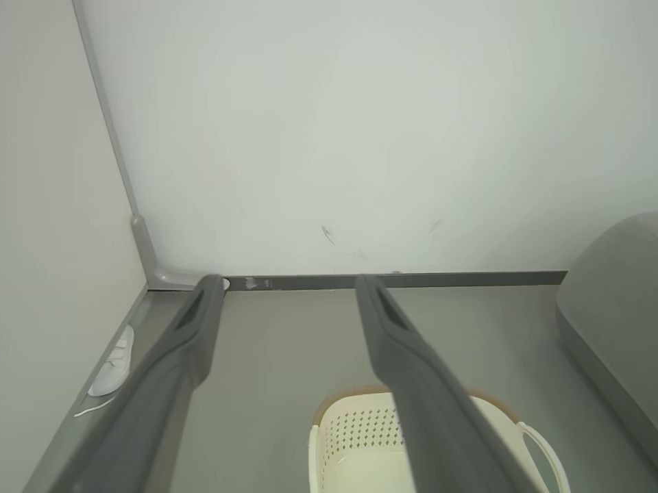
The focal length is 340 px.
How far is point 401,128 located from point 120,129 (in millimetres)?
565

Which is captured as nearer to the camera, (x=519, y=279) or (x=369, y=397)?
(x=369, y=397)

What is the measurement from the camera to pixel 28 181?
16.02 inches

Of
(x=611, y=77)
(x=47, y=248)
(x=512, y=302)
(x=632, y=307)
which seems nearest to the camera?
(x=47, y=248)

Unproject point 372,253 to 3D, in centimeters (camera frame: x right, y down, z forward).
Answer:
(10.8, 1.7, 85.5)

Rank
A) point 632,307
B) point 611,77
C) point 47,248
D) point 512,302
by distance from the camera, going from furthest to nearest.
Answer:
point 512,302, point 611,77, point 632,307, point 47,248

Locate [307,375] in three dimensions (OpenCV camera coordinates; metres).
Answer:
(-0.044, 0.262, 0.683)

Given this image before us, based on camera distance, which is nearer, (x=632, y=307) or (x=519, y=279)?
(x=632, y=307)

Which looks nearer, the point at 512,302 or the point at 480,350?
the point at 480,350

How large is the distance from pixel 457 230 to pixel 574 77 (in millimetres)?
375

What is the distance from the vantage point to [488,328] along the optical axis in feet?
2.672

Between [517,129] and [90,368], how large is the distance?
3.070 ft

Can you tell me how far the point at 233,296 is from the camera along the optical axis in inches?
33.91

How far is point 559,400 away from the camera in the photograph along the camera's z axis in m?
0.667

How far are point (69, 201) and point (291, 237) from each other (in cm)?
45.5

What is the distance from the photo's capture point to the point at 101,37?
53.5 cm

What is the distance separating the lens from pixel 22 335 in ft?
1.322

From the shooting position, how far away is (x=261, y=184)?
72.4 cm

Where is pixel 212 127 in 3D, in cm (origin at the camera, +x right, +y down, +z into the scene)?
(-23.2, -23.9, 64.5)

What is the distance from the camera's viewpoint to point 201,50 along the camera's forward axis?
22.37 inches

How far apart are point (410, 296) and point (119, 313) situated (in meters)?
0.681

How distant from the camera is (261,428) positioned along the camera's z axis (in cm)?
58.7

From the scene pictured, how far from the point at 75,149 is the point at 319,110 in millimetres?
437
